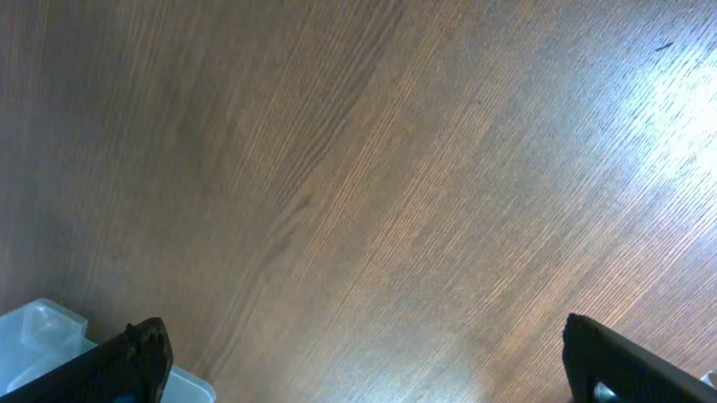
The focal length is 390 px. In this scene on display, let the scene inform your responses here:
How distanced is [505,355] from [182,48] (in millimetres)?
396

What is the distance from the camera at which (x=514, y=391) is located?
0.38 metres

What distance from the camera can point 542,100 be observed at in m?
0.29

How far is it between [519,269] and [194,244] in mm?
304

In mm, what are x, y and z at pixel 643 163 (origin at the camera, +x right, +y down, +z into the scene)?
(216, -29, 293)

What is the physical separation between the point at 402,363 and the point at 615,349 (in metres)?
0.34

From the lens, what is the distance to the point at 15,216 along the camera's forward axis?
0.41 metres

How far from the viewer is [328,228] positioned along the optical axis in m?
0.35

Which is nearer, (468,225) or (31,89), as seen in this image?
(468,225)

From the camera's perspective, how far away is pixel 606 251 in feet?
1.05

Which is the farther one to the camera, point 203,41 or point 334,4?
point 203,41

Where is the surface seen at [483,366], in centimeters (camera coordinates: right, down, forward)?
(12.0, 15.8, 37.5)

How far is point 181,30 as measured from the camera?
319 millimetres

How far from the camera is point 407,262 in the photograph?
353 millimetres

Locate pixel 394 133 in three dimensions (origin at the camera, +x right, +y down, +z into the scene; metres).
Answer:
(0.029, -0.055, 0.317)

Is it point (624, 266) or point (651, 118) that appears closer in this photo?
point (651, 118)

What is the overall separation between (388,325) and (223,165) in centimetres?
21.5

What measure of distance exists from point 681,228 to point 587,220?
2.74 inches

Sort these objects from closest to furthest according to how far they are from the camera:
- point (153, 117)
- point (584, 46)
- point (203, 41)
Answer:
1. point (584, 46)
2. point (203, 41)
3. point (153, 117)

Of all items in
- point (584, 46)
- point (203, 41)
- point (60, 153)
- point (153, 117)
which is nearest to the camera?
point (584, 46)

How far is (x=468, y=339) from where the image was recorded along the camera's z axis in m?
0.37

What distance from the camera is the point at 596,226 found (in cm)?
31.4

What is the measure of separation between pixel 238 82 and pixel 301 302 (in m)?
0.21
